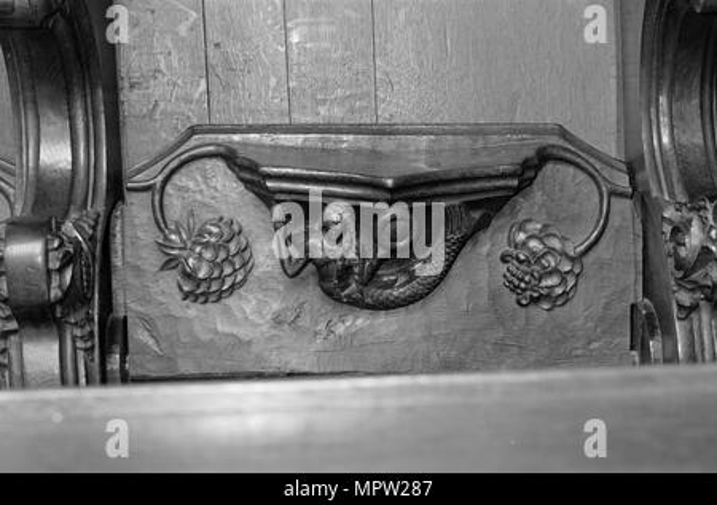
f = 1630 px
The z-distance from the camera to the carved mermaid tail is 6.4ft.
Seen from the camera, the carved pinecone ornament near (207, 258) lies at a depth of 6.4ft.
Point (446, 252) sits 6.4ft from the camera.
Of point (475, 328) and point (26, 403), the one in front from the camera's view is point (26, 403).
